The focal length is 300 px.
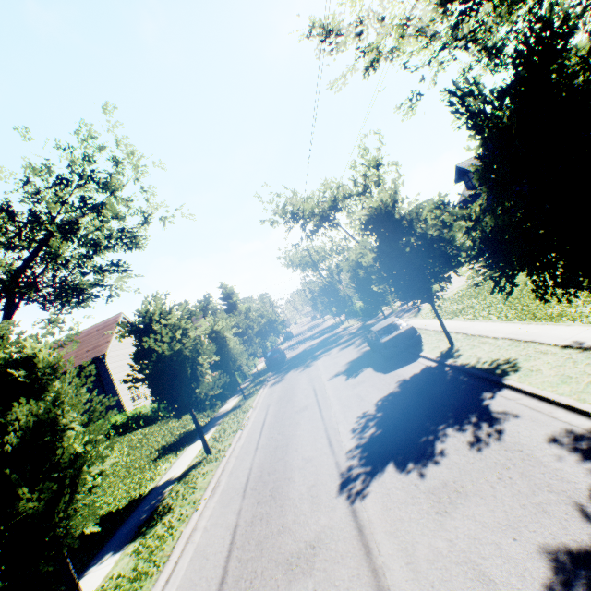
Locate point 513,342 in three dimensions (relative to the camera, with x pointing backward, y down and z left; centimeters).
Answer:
(-961, 152, -710)

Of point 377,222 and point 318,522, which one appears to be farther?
point 377,222

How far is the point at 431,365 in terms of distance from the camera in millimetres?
11258

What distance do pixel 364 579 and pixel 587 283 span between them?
6.44 meters

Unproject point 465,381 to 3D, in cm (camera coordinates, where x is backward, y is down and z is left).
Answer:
(-871, 255, -502)

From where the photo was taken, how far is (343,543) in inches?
198

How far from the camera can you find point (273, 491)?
758 cm

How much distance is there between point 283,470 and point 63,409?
569cm

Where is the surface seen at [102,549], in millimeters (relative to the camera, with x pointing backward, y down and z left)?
(-8477, 7298, 5523)

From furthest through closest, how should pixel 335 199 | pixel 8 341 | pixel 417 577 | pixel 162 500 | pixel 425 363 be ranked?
1. pixel 335 199
2. pixel 425 363
3. pixel 162 500
4. pixel 8 341
5. pixel 417 577

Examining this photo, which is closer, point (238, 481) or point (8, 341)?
point (8, 341)

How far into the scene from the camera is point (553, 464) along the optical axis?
15.4 feet

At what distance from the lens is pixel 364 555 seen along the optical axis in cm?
461

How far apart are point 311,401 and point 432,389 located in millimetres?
5960

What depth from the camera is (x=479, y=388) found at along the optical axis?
8.00 meters

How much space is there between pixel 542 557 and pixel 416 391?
20.0 feet

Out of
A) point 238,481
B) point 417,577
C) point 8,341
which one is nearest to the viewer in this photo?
point 417,577

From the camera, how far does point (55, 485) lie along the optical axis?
4836 millimetres

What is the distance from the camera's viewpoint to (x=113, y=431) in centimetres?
2512

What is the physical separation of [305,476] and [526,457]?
4871 millimetres

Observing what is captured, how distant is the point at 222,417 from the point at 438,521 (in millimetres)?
15712

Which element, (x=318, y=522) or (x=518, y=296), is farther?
(x=518, y=296)

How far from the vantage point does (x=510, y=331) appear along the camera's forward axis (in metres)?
10.6
